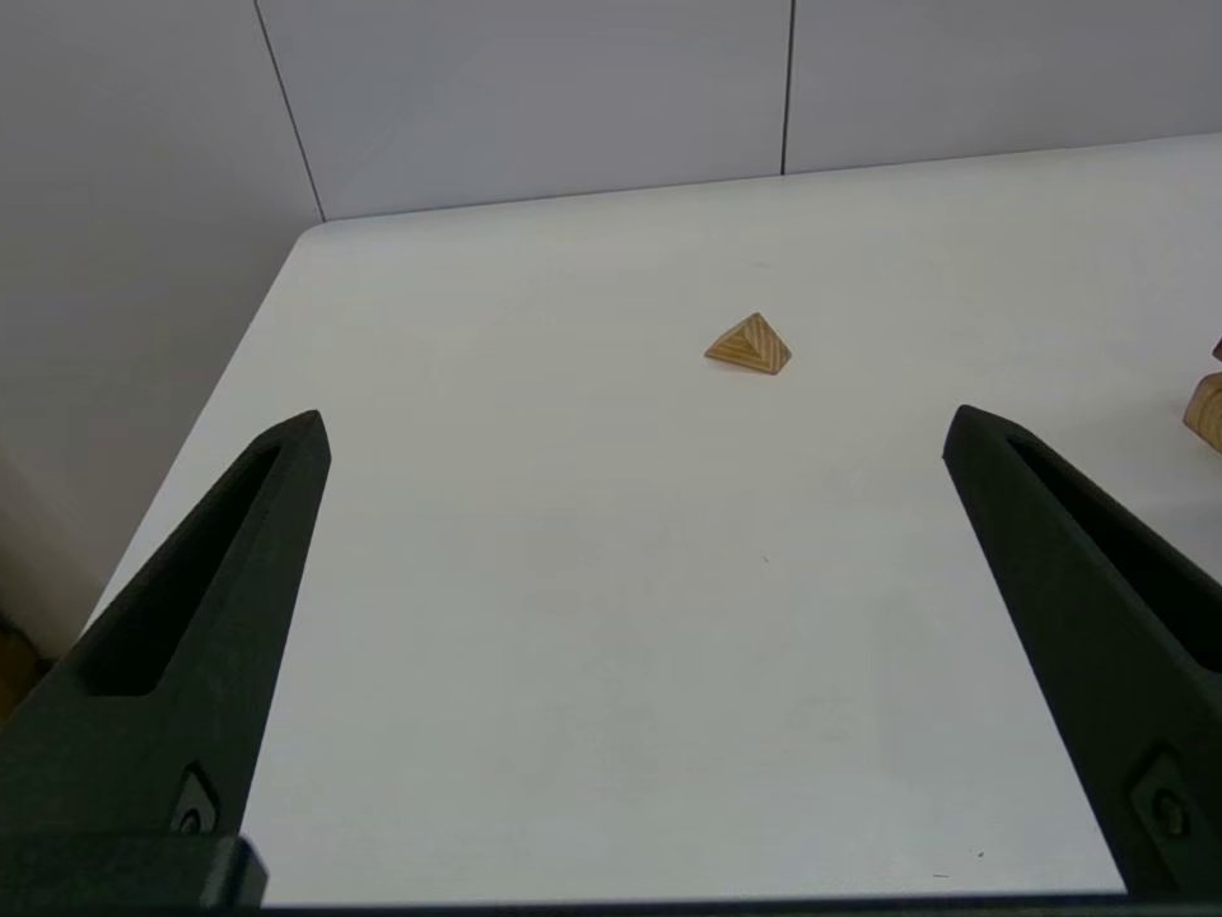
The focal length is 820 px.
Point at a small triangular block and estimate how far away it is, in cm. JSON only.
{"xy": [749, 345], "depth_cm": 48.9}
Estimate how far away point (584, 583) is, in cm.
37.9
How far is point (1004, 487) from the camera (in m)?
0.109
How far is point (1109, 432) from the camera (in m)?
0.425
